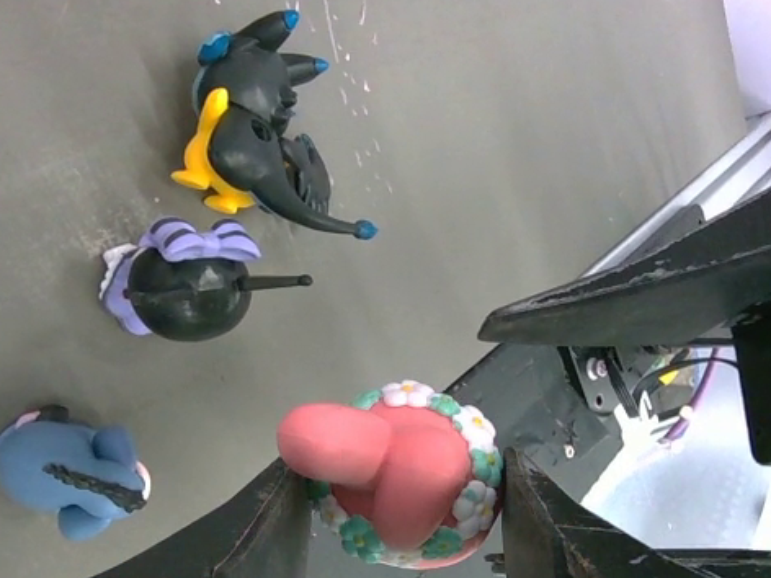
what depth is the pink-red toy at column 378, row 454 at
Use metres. about 0.119 metres
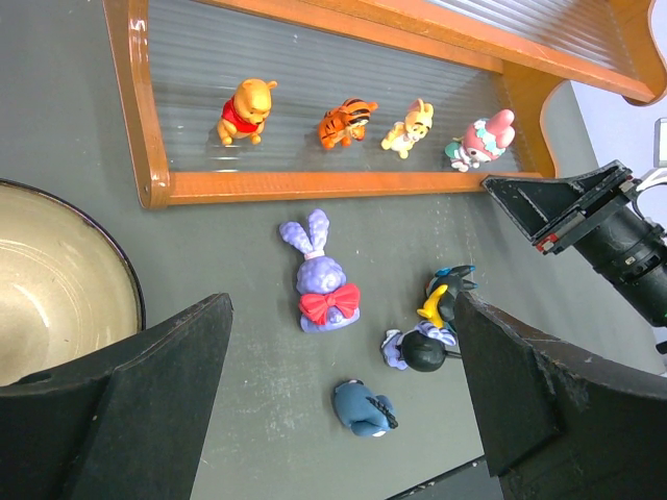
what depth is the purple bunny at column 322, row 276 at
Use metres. about 0.290 metres
